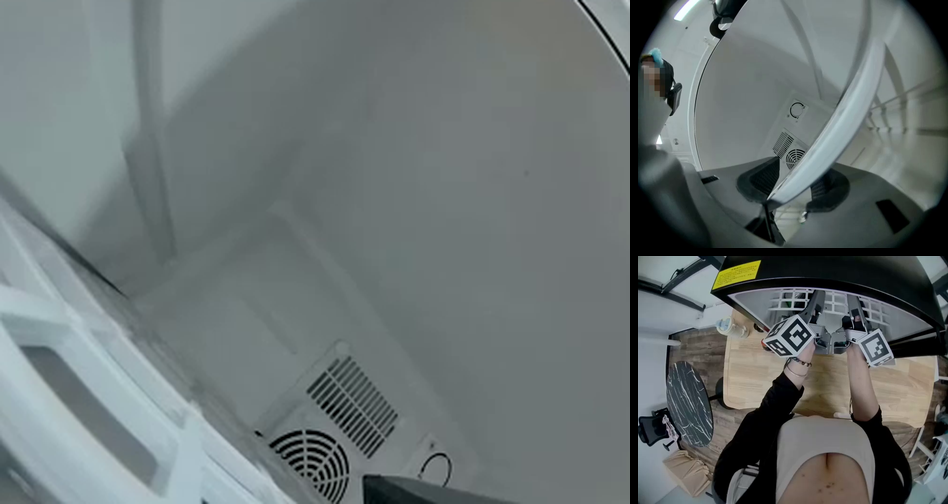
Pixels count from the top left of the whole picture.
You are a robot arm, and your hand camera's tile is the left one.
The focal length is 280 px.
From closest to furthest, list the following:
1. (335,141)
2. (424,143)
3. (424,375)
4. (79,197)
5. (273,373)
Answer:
(79,197) < (424,143) < (335,141) < (273,373) < (424,375)

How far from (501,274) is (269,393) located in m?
0.16

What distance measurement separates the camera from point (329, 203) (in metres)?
0.19

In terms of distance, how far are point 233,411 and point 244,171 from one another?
149 mm

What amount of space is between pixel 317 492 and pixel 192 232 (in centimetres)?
19.3

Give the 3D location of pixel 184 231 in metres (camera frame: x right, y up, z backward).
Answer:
(-0.066, 0.013, -0.140)

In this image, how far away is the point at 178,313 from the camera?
0.574 ft

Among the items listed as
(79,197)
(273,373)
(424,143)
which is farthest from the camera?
(273,373)

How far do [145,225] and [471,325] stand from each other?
0.18 meters

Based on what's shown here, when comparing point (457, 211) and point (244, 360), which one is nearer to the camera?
point (457, 211)

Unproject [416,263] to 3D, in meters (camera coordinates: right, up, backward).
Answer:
(0.062, -0.005, -0.169)

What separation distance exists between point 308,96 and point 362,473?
0.25m

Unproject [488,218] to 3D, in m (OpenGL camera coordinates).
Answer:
(0.079, 0.019, -0.123)

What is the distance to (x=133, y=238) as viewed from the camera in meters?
0.11

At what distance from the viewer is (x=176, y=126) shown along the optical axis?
0.08 metres

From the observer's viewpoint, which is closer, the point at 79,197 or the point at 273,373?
the point at 79,197

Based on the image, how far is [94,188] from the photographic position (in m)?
0.07

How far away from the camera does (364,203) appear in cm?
17.2

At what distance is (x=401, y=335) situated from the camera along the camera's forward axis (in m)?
0.21

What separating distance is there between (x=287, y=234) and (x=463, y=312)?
0.14 metres

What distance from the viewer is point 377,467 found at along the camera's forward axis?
187mm

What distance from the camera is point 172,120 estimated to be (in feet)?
0.25

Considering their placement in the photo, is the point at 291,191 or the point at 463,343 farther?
the point at 291,191
